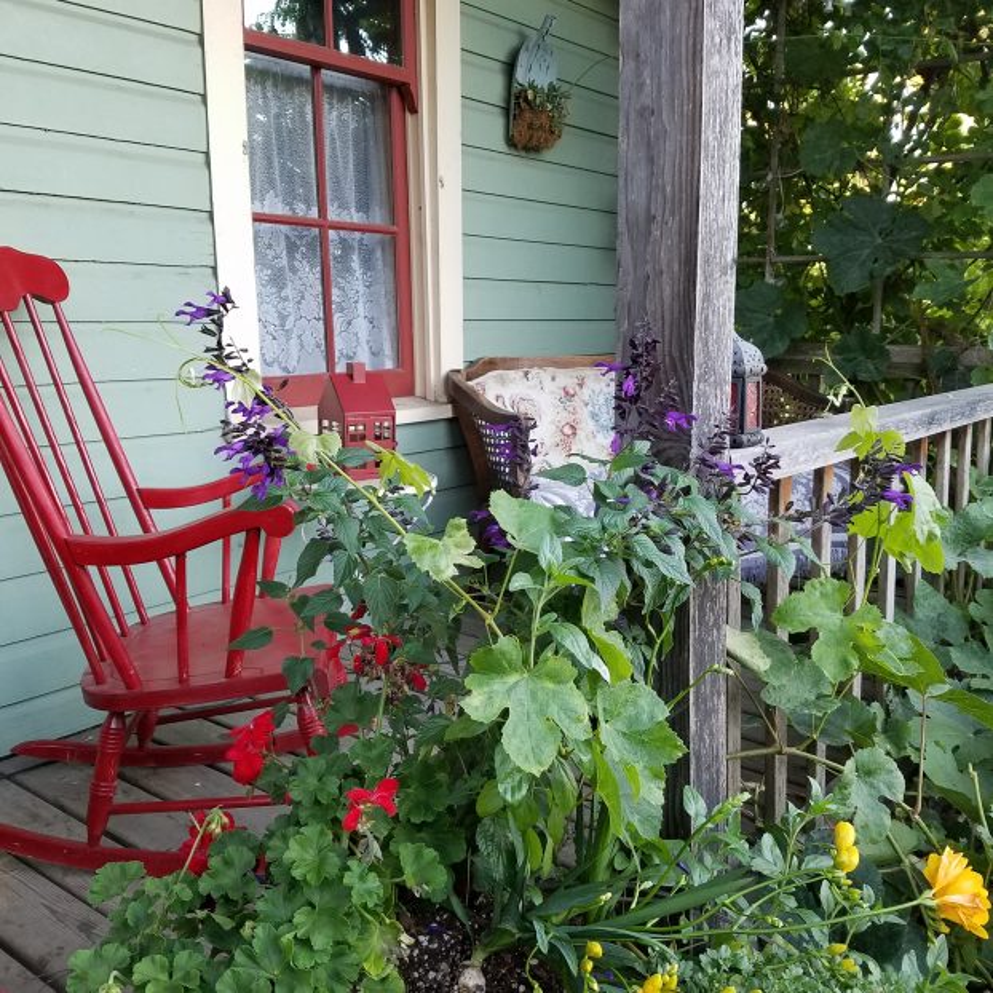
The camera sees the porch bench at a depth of 4.5 m.
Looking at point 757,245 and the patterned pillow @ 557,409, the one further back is point 757,245.
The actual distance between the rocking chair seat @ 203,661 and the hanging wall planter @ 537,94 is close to 2.2 m.
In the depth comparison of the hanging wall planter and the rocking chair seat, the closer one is the rocking chair seat.
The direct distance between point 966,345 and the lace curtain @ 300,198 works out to 2.3 m.
